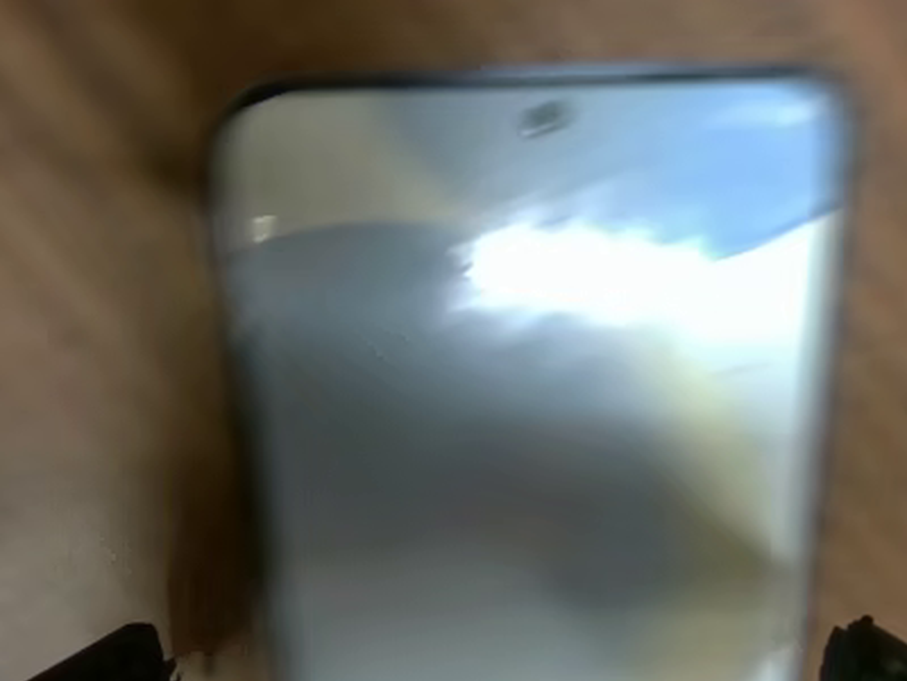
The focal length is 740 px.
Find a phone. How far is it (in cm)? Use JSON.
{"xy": [529, 246], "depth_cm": 9.4}
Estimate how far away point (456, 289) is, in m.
0.095
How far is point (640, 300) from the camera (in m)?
0.098
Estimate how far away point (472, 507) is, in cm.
10.4
